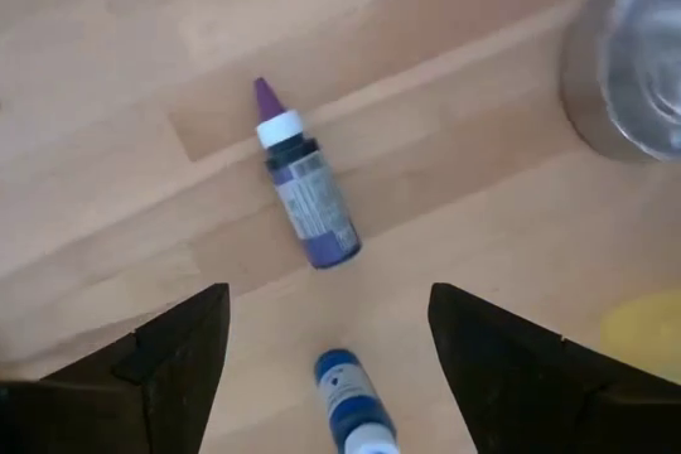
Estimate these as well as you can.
Would a 200 millimetres advance of the TCP along its approach vector fall short of the purple-tipped bottle?
A. No
B. Yes

A

Are the gripper and the purple-tipped bottle aligned to within 30 millimetres?
A. No
B. Yes

B

